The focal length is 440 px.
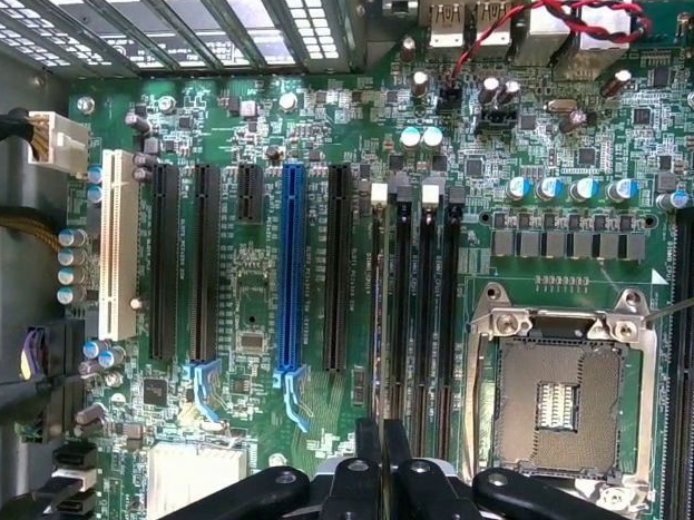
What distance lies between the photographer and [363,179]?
0.645 feet

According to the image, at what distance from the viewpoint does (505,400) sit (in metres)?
0.188

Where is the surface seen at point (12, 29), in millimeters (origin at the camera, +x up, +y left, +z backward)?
(88, 128, -167)

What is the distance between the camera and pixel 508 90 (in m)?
0.177

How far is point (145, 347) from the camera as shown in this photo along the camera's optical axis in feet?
0.688

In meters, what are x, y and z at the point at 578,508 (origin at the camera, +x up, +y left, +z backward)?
(-0.048, -0.044, -0.083)

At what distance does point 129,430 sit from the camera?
0.684 ft

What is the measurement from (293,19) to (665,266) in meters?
0.177

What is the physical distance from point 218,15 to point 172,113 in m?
0.067

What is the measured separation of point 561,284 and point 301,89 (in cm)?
14.3

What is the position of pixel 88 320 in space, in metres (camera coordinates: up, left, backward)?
(-0.029, 0.125, -0.209)

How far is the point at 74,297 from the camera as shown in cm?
20.4

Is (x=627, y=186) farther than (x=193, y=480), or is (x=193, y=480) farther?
(x=193, y=480)

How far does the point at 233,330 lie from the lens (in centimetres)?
20.4

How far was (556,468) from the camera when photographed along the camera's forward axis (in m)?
0.185

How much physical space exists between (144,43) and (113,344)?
0.449ft

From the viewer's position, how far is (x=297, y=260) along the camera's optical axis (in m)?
0.193

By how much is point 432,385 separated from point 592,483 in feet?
0.255

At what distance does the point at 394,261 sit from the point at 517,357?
67 millimetres
